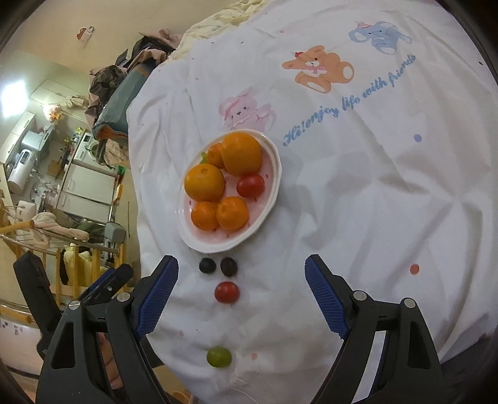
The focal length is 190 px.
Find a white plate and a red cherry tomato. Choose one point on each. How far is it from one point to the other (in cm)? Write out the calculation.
White plate: pixel (274, 174), depth ≈ 23.5 cm
Red cherry tomato: pixel (251, 185), depth ≈ 24.7 cm
Offset across the image ≈ 3.2 cm
Depth offset = 24.7 - 23.5 = 1.2 cm
Distance = √(offset across the image² + depth offset²) = √(3.2² + 1.2²) = 3.4 cm
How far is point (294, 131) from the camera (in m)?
0.240
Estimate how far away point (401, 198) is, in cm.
14.2
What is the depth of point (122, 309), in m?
0.062
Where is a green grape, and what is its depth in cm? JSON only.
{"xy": [218, 356], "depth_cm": 18.5}
